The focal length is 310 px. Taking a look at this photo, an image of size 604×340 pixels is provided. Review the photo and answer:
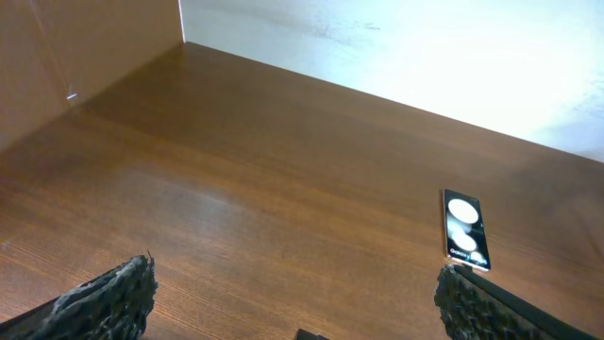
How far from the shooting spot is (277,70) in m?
0.860

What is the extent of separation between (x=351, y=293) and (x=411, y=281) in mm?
97

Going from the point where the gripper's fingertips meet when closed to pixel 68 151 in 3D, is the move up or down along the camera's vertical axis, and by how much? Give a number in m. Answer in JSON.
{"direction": "up", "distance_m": 0.066}

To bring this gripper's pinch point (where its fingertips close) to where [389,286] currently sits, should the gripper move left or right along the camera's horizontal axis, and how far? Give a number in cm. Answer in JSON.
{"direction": "right", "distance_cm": 12.6}

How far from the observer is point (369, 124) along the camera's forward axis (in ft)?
2.445

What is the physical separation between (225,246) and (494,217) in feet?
1.642

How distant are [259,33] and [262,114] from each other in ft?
0.921

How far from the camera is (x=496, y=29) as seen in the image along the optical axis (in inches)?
26.95

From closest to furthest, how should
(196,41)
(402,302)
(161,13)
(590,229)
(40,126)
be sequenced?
(402,302), (40,126), (590,229), (161,13), (196,41)

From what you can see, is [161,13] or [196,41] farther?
[196,41]

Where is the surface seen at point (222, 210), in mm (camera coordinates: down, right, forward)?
(62, -126, 483)

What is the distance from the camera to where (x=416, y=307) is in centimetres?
42.5

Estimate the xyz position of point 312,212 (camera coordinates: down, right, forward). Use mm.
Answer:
(69, 17, 515)

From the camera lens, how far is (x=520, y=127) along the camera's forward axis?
810 millimetres

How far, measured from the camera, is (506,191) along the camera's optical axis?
0.651 m

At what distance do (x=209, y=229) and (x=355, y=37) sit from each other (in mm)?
596

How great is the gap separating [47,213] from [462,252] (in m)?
0.632

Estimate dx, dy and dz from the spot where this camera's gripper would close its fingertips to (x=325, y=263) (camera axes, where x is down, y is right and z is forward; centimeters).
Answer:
(10.2, 3.4, 35.2)

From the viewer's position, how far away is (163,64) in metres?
0.775

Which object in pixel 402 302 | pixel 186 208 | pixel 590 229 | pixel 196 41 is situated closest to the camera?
pixel 402 302

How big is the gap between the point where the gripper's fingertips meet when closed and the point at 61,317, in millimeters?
59

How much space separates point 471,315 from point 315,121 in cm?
64.6

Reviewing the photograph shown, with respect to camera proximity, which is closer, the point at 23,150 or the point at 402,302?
the point at 402,302

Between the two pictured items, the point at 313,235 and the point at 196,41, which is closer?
the point at 313,235

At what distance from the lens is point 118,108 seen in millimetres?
618

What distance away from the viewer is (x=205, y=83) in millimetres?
743

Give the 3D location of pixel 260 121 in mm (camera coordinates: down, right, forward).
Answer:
(-108, -91, 673)
